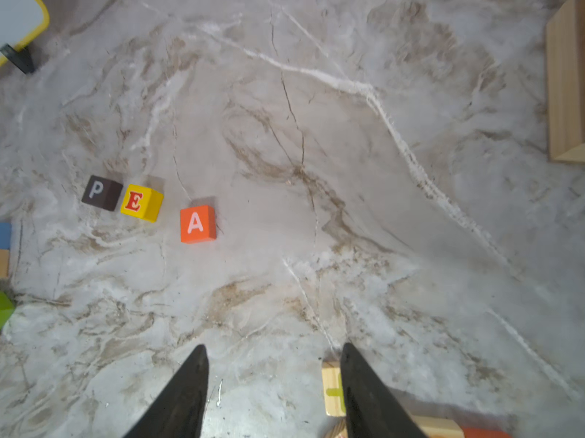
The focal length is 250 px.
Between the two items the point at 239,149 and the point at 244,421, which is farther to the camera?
the point at 239,149

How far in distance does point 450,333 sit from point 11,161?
0.505 meters

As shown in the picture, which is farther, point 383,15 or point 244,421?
point 383,15

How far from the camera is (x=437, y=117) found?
0.228 metres

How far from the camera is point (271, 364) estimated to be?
204 mm

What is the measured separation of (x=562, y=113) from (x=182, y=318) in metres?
0.347

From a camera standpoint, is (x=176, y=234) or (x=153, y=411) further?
(x=176, y=234)

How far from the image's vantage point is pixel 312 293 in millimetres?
211

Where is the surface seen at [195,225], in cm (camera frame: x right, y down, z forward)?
(-9.0, 0.6, 22.0)

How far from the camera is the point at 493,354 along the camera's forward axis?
189 millimetres

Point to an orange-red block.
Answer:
[484,435]

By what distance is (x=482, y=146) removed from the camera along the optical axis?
21.8 cm

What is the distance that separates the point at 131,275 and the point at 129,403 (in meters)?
0.106

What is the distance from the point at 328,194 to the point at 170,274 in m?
0.166

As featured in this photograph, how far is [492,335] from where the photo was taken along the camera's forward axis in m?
0.191

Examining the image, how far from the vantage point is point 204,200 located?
0.789ft

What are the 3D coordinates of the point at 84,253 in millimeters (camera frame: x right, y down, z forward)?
(-223, 34, 246)

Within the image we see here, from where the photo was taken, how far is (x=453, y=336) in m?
0.194
